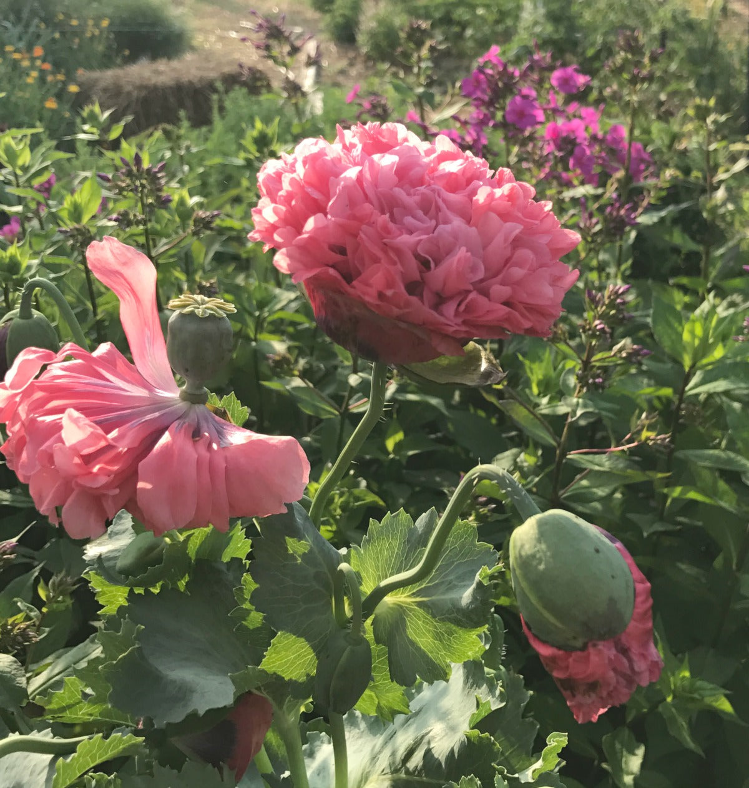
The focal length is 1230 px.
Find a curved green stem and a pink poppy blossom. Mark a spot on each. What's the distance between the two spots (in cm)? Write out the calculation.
Curved green stem: at (447, 528), depth ≈ 34.9 cm
Pink poppy blossom: at (412, 243), depth ≈ 34.5 cm
Gap across the image ≈ 8.1 cm
Depth gap = 34.9 − 34.5 = 0.4 cm
Straight-line distance = √(gap across the image² + depth gap²) = √(8.1² + 0.4²) = 8.1 cm
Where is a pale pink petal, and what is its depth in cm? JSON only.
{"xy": [135, 305], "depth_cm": 36.5}
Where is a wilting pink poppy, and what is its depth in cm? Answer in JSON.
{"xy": [605, 658], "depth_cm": 38.0}
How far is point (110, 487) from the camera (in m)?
0.32
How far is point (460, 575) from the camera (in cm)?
38.2
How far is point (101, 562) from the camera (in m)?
0.39
